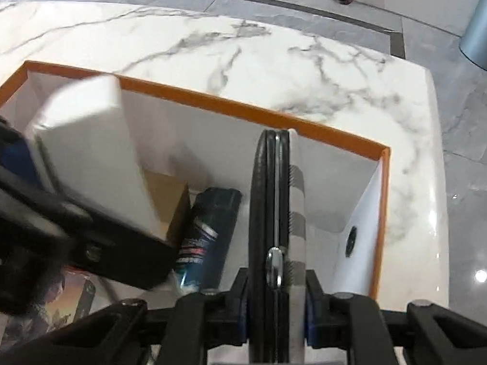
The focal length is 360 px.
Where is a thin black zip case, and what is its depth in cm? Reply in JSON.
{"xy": [271, 205], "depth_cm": 10.9}
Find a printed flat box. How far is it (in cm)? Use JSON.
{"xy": [57, 306], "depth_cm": 21.8}
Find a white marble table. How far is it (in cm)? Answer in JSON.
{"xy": [234, 61], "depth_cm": 43.7}
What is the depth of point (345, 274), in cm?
25.1
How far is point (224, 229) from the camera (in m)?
0.27
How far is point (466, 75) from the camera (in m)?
1.27
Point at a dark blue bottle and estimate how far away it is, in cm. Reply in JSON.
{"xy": [206, 234], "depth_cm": 25.9}
